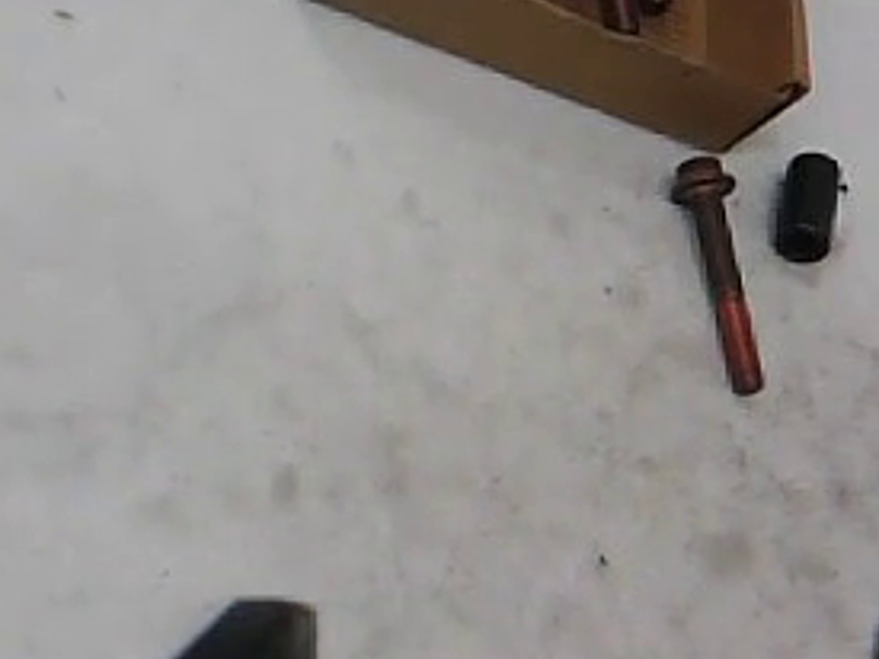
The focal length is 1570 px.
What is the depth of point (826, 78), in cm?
55.5
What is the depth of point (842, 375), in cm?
48.7
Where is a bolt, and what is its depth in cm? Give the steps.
Position in the image: (723, 270)
Edge pixels: (697, 157), (733, 391)
Apparent size = sqrt((733 - 697)**2 + (391 - 157)**2) = 237 px
Physical size ~ 7.2 cm
Distance = focal length * physical size / apparent size = 1570 * 7.2 / 237 = 47.7 cm
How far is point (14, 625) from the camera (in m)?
0.322
